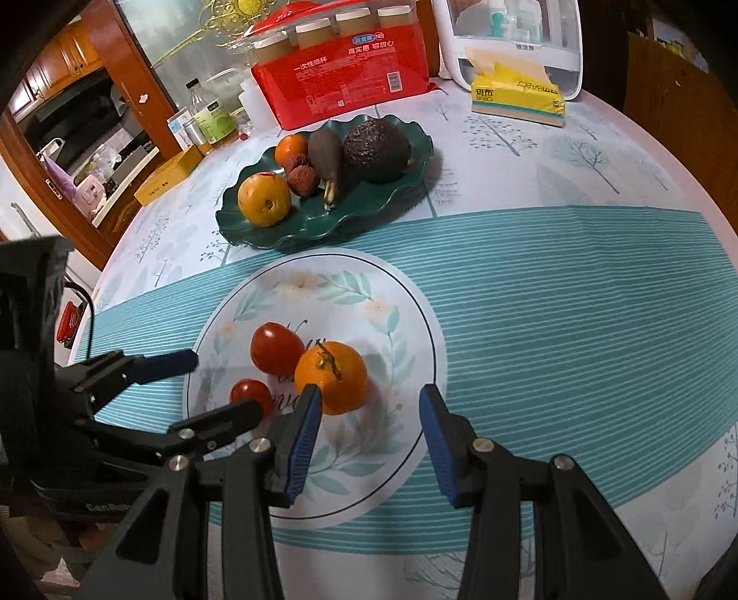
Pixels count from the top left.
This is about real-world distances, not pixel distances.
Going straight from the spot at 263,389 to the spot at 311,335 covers 50 millimeters.
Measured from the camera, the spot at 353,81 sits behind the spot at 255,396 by 192 millimeters.
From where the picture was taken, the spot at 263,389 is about 157 millimeters away.
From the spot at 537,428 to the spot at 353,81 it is 512 millimeters.
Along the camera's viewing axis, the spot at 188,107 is 453 millimeters out.
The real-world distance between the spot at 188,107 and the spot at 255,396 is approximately 765 millimeters.
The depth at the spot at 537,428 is 124 millimeters.
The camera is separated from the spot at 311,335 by 188 millimeters.
